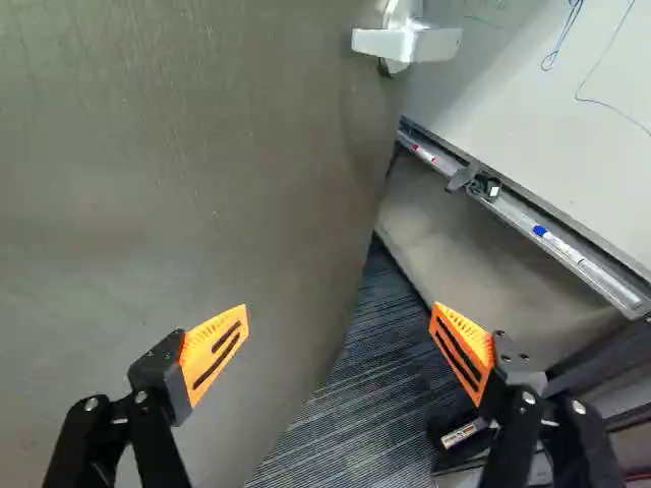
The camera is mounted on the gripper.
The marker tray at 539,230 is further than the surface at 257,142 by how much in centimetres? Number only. 39.1
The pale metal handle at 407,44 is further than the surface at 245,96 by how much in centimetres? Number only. 3.5
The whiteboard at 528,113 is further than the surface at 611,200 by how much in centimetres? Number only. 10.6
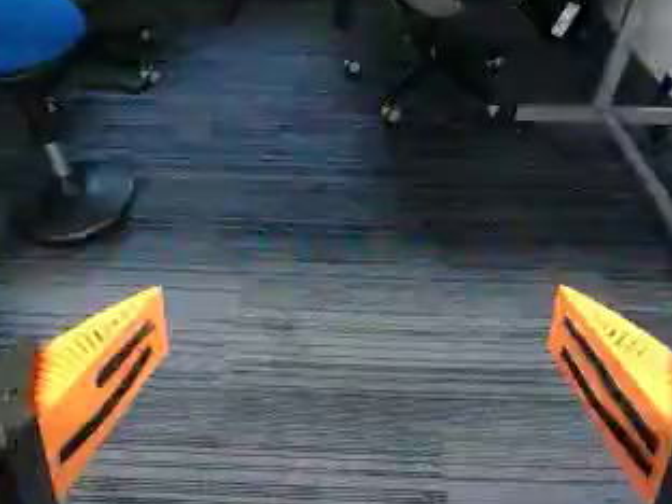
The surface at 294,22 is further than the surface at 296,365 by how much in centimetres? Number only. 116.0
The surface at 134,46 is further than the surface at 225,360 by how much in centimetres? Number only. 91.3
